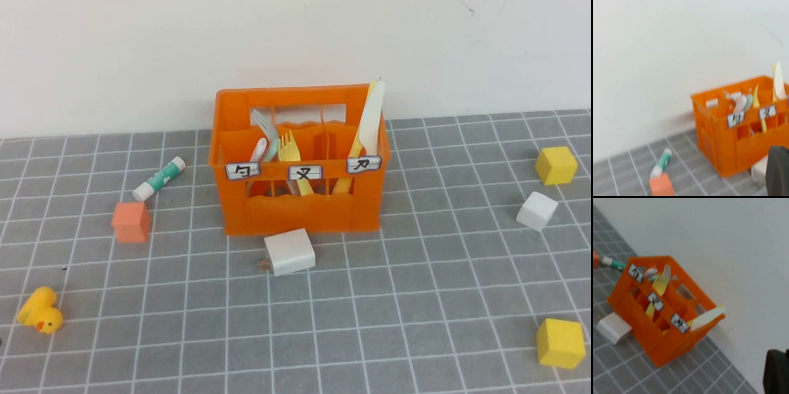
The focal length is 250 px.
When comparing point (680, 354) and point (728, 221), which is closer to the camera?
point (680, 354)

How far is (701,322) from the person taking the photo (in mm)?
441

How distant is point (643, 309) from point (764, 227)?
1.028ft

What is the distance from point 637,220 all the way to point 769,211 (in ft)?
1.237

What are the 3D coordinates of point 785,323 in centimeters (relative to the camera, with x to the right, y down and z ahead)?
(20.4, 6.0, 54.6)

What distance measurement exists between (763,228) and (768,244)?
36 millimetres

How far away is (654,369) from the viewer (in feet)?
1.541

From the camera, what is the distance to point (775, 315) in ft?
1.812

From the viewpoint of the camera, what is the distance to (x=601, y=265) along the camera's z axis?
1.947ft

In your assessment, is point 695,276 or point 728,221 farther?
point 695,276

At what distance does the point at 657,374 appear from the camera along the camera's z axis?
1.531 feet

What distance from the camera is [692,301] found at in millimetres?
496

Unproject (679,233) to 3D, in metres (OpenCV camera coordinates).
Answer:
(-0.030, -0.165, 0.659)

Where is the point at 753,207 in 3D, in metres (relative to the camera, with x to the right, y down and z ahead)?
(0.137, -0.193, 0.550)

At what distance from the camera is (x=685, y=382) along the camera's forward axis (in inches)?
19.29

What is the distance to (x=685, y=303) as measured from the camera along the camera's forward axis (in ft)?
1.552

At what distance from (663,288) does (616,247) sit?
30.2 cm

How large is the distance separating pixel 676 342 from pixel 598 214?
513 millimetres

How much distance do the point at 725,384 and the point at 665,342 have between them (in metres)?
0.193

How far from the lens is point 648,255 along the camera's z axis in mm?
723

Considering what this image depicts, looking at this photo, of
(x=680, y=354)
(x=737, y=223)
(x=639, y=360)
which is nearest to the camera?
(x=639, y=360)

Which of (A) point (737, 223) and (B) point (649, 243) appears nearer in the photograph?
(A) point (737, 223)

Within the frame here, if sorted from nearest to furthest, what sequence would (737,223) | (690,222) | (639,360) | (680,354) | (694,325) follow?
(694,325) < (639,360) < (680,354) < (737,223) < (690,222)
